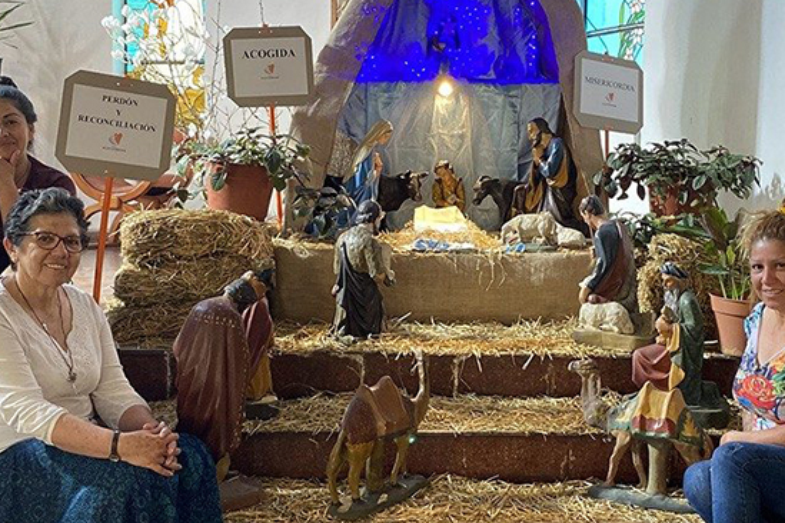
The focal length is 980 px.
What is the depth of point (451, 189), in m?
5.980
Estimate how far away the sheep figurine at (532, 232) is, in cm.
518.8
